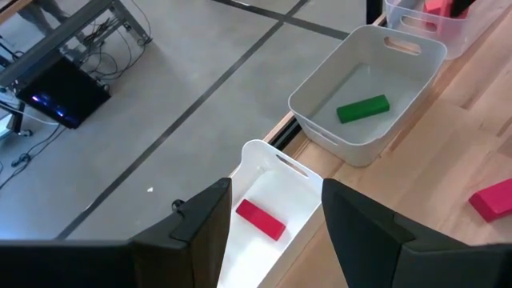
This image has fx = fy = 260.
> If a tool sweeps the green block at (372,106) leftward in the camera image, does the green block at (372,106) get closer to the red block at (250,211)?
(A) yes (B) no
A
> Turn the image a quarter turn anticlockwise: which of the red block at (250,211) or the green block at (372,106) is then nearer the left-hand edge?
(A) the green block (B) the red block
A
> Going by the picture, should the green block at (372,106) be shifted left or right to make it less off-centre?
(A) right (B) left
B
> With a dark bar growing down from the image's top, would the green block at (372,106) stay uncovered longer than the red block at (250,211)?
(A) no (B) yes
A
